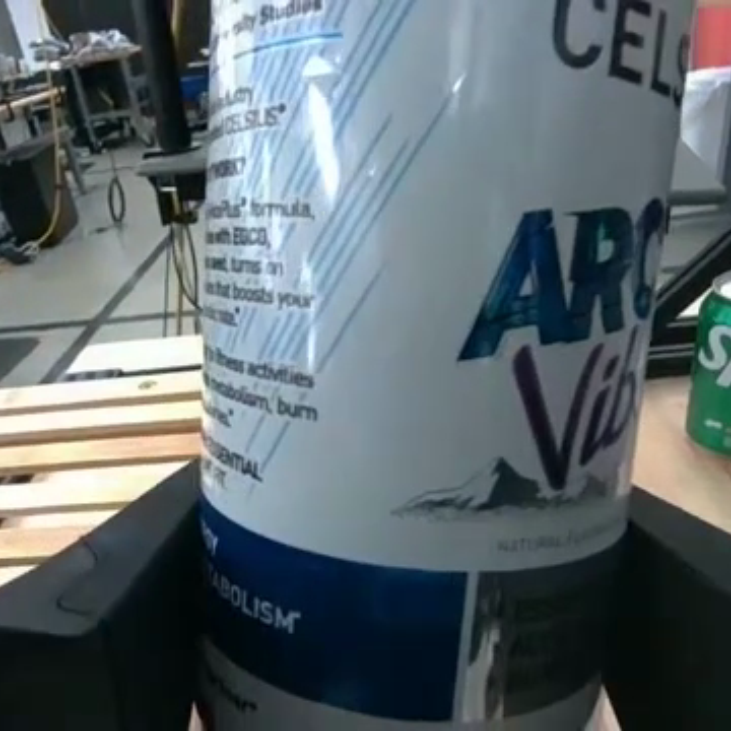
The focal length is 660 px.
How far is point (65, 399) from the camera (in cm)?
32.2
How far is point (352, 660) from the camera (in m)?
0.069
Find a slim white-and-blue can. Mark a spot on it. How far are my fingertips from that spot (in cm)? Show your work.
Where the fingertips would meet: pixel (391, 486), depth ≈ 11.0 cm
Slim white-and-blue can: pixel (427, 348), depth ≈ 6.3 cm
Ahead = object depth - fingertip depth = 6.3 - 11.0 = -4.7 cm
Right of the fingertips ≈ -0.1 cm
Down from the fingertips ≈ -2.1 cm
Straight-line distance = sqrt(ahead^2 + right^2 + down^2) = sqrt((-4.7)^2 + (-0.1)^2 + (-2.1)^2) = 5.1 cm
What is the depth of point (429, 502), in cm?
6.5
